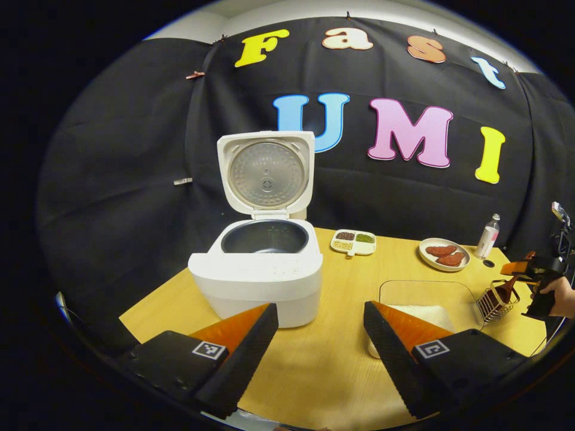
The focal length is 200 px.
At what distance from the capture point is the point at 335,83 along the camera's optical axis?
1.930 feet

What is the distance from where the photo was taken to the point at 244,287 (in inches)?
9.98

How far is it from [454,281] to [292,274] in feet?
1.690

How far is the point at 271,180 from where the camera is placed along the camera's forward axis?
48.0 centimetres

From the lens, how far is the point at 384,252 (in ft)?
1.892

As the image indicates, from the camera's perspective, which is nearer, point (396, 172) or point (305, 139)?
point (305, 139)

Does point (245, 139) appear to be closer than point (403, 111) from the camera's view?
Yes

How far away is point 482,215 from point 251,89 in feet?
4.037

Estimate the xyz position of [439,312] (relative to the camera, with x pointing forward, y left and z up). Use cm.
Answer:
(27.5, -33.4, -25.5)

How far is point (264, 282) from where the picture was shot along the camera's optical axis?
247mm

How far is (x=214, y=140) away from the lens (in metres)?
0.860

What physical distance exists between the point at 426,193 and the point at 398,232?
0.227 meters

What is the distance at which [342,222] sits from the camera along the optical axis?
0.789 metres

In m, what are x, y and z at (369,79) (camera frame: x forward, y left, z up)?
(0.526, -0.293, 0.630)

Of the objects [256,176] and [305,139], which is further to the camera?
[256,176]

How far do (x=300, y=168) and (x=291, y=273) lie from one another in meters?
0.301

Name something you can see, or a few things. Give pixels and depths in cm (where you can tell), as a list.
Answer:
- holder (495, 302)
- white rice cooker (256, 278): 24.9 cm

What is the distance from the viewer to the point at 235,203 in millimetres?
509
